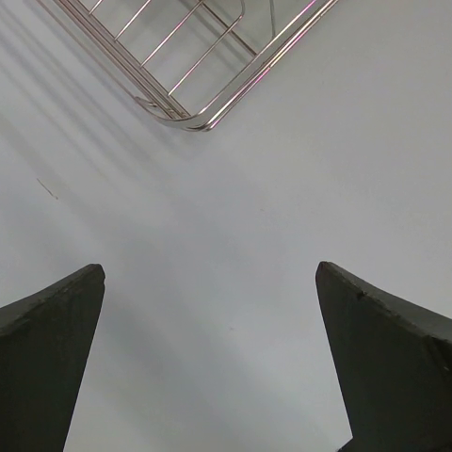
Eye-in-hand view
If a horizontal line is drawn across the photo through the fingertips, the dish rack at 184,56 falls above it.
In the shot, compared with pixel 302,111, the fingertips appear lower.
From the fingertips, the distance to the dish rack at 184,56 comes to 21.8 centimetres.
